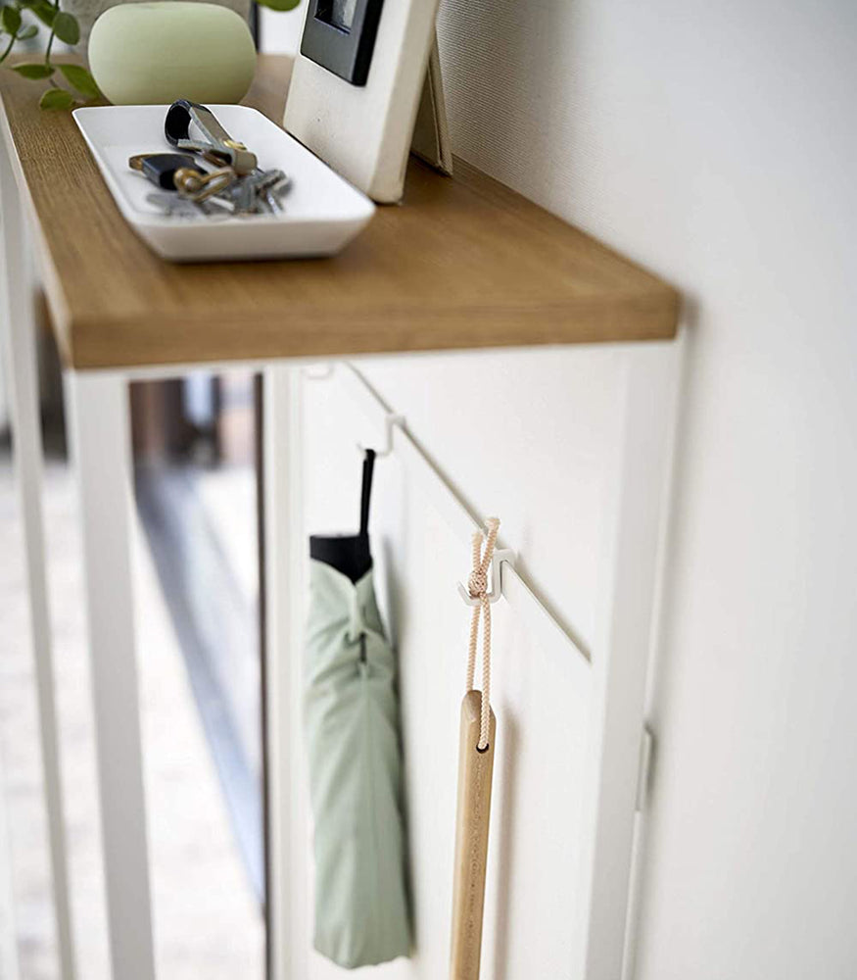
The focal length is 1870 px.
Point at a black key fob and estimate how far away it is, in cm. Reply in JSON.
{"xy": [162, 167], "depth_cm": 90.1}
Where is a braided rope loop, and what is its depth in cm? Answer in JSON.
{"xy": [486, 629], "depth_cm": 106.7}
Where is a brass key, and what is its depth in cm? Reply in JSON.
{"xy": [203, 182], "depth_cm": 87.7}
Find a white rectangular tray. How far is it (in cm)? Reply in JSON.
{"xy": [224, 238], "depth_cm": 83.9}
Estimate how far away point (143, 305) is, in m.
0.791
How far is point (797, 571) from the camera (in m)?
0.813
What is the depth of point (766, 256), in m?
0.809
